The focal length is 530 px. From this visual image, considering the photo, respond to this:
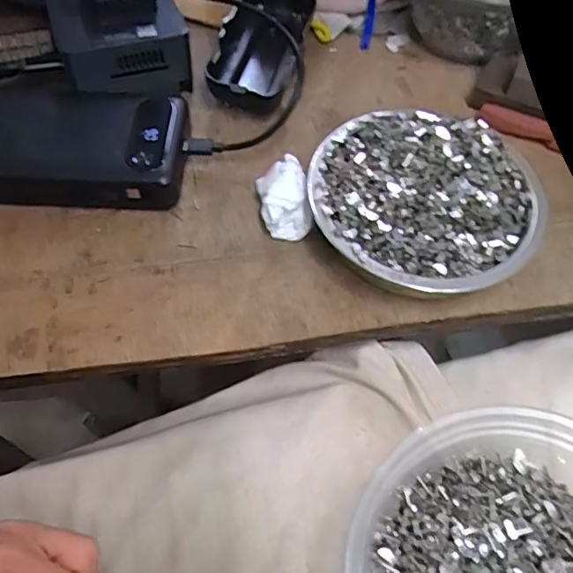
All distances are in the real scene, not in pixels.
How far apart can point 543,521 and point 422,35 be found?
309 millimetres

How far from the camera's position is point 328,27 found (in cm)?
37.7

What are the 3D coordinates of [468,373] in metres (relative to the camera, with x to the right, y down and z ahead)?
(0.100, 0.048, 0.292)

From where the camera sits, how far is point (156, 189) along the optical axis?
28.7 centimetres

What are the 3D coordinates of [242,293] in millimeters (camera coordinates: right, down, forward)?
(-22, 4, 273)

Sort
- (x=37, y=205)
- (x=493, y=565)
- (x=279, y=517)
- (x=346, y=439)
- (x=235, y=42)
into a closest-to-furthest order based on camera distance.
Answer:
1. (x=493, y=565)
2. (x=279, y=517)
3. (x=346, y=439)
4. (x=37, y=205)
5. (x=235, y=42)

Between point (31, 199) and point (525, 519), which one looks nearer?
point (525, 519)

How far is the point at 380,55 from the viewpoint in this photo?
1.231ft

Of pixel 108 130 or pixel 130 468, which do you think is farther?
pixel 108 130

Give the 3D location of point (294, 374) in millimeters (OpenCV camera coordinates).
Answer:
(5, 49, 298)

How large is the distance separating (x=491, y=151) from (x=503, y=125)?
0.055 meters

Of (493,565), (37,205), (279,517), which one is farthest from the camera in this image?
(37,205)

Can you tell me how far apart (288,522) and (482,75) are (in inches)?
11.84

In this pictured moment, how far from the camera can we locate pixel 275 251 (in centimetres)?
28.7

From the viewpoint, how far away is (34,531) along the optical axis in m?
0.220

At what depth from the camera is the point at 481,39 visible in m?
0.349

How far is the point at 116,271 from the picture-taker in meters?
0.276

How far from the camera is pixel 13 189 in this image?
0.952 ft

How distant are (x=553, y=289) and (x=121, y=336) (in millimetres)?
224

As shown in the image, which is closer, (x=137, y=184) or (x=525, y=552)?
(x=525, y=552)

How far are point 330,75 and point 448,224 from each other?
15.2 cm

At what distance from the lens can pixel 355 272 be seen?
0.279 m

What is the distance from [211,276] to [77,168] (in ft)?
0.297
